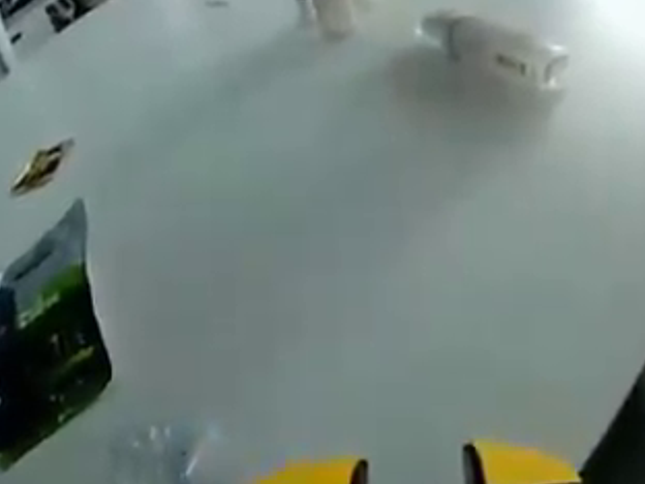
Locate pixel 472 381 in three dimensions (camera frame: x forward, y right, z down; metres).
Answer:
(0.154, 0.056, 0.054)

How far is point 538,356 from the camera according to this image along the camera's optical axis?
5.98 inches

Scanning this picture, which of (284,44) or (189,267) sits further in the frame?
(284,44)

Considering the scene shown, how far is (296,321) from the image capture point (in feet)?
0.628

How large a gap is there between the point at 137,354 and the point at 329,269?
0.107 metres

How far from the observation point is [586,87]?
9.60 inches

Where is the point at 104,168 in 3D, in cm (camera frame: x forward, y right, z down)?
(32.1, -17.9, -5.8)

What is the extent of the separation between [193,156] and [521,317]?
0.762 feet

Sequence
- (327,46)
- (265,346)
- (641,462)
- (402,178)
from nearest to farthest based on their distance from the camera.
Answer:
(641,462) < (265,346) < (402,178) < (327,46)

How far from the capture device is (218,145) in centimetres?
29.2

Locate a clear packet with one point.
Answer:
(168, 480)

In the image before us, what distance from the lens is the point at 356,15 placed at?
1.252 ft

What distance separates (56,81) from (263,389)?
60.7 cm

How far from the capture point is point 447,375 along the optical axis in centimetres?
15.9

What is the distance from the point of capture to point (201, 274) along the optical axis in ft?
0.734

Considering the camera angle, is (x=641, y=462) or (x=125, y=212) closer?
(x=641, y=462)

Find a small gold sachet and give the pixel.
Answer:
(42, 166)

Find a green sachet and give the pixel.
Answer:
(42, 334)

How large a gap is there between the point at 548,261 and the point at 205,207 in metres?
0.189

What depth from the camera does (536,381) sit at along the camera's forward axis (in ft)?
0.480
